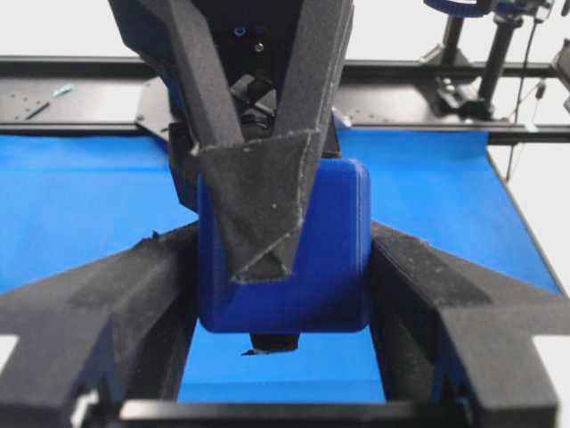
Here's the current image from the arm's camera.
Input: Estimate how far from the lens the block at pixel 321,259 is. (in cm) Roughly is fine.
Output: 13 cm
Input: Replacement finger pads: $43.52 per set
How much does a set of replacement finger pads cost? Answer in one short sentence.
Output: A set of replacement finger pads costs $43.52.
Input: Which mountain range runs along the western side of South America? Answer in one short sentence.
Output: The Andes run along the western side of South America.
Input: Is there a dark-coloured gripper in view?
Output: Yes, there is.
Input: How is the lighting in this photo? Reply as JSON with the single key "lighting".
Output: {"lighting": "bright"}
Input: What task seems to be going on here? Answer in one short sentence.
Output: A gripper seems to be holding an object above a work table.
